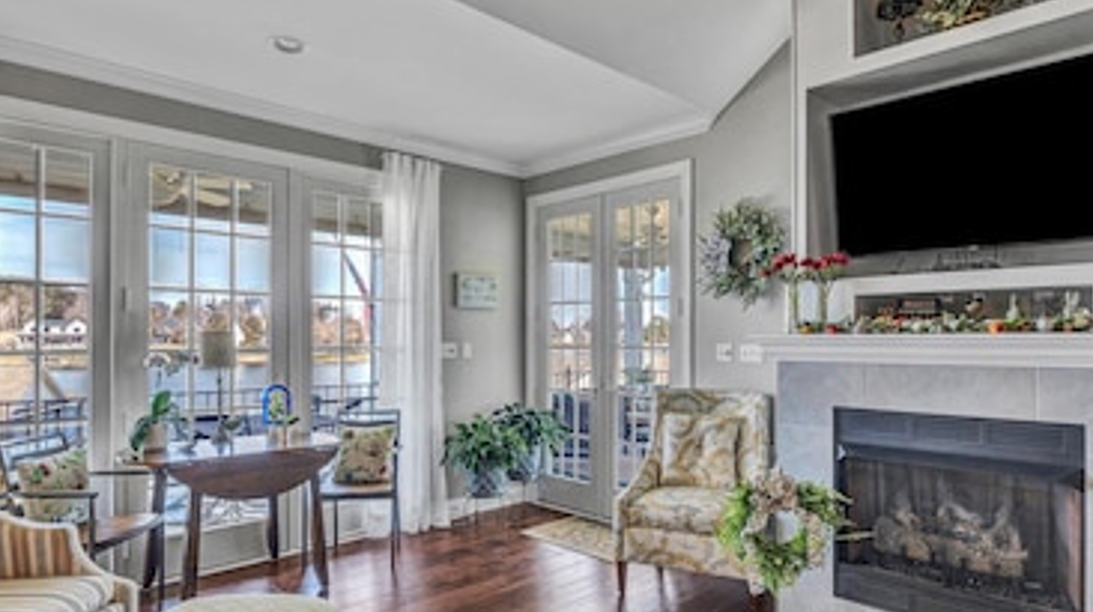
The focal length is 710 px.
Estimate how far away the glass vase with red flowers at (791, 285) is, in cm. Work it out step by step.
Opposite edges: (783, 251), (793, 332)
Physical size ≈ 33.9 cm
Size in the image = √((793 − 783)² + (332 − 251)²) = 82 px
Distance = focal length × physical size ÷ size in the image = 710 × 33.9 ÷ 82 = 293.5 cm
